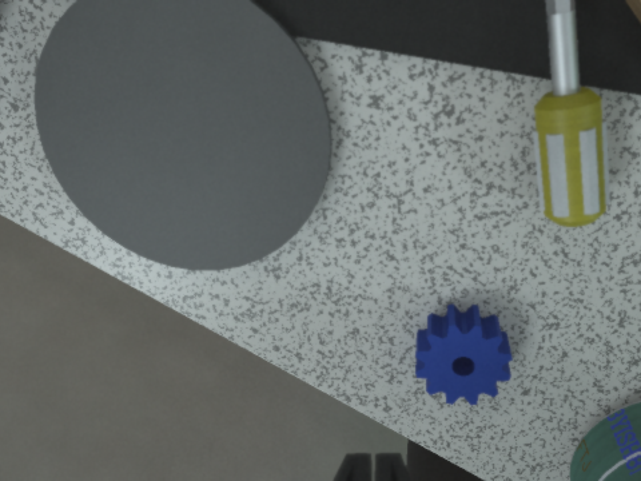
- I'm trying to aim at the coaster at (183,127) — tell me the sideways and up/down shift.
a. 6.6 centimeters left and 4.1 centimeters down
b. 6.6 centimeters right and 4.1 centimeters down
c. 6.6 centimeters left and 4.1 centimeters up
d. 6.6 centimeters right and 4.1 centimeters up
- c.
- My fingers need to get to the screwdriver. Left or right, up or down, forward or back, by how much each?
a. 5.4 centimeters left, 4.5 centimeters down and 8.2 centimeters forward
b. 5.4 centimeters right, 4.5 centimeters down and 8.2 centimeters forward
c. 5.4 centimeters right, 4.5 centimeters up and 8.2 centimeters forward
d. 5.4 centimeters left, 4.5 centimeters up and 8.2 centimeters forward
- c.
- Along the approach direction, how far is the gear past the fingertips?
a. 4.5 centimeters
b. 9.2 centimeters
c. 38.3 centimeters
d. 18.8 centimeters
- b.
